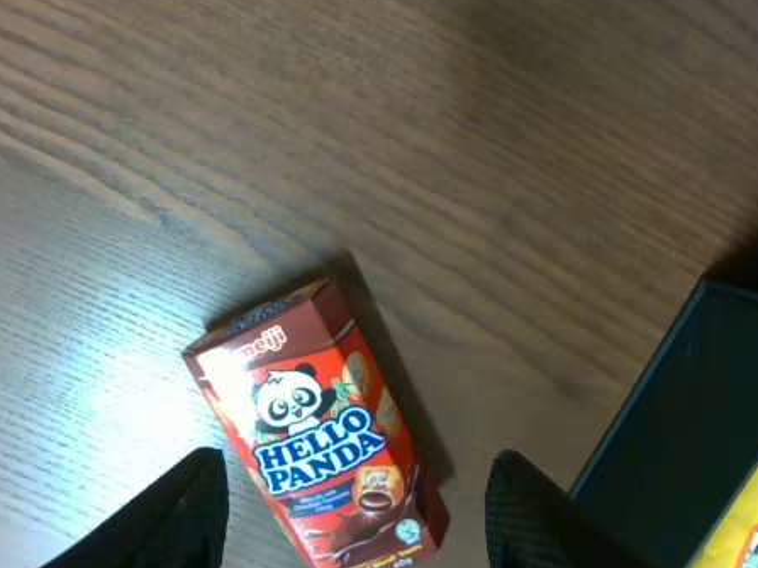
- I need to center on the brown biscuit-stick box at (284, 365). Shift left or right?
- The brown biscuit-stick box at (284, 365)? left.
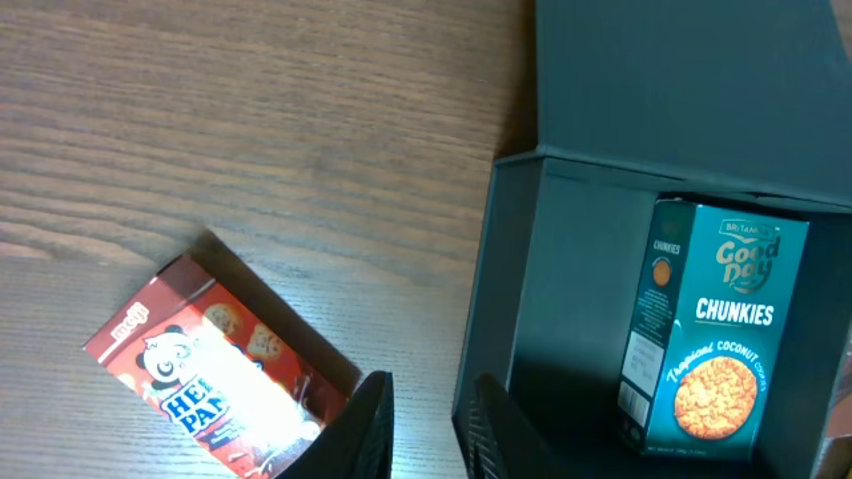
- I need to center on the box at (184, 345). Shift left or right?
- The box at (184, 345)? left.
